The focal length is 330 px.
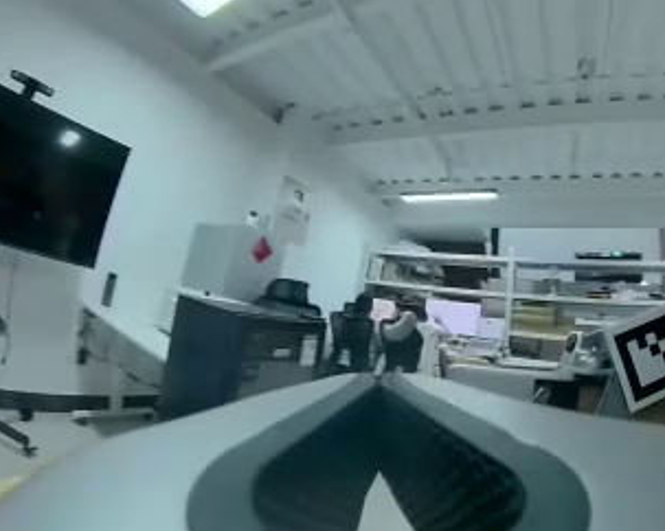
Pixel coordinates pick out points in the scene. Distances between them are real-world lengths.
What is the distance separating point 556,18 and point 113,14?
349.7 cm

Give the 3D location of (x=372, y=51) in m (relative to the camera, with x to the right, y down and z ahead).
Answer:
(0.280, -1.727, 2.294)

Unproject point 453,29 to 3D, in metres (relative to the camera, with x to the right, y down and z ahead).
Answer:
(0.887, -1.793, 1.986)

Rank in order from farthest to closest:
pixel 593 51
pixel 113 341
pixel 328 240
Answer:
pixel 328 240 > pixel 113 341 > pixel 593 51

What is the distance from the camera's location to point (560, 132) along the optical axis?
9.426 feet

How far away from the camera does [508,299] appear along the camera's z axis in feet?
13.31

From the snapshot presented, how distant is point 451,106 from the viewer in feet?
9.82

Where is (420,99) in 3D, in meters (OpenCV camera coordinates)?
(0.878, -1.697, 3.003)

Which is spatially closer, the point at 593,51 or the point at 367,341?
the point at 593,51

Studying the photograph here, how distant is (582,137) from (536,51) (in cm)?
148.7

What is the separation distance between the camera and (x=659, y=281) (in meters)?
3.23

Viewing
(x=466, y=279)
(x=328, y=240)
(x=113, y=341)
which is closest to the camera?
(x=113, y=341)

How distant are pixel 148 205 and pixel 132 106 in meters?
0.83

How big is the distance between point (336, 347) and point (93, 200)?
304.2 cm

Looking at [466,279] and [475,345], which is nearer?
[475,345]

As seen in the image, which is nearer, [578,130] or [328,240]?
[578,130]

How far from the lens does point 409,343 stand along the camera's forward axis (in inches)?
123.87

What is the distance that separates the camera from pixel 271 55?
2.76 m

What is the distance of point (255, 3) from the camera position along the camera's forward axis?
2126 millimetres

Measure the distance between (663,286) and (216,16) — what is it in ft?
19.99

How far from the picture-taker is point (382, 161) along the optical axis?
14.974 feet

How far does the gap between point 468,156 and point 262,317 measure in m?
3.79

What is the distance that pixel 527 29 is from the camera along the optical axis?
1755 millimetres
